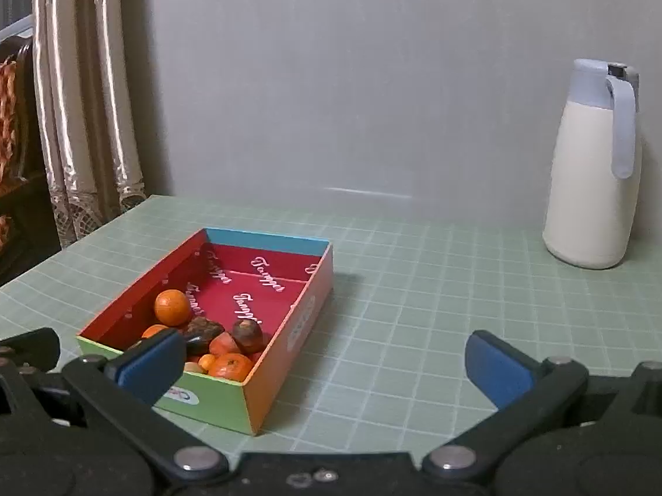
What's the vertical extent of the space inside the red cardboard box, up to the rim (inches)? 2.1 inches
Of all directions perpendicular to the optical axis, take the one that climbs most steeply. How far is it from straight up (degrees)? 27 degrees
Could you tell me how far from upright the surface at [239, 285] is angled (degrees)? 89 degrees
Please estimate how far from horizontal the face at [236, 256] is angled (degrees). 86 degrees
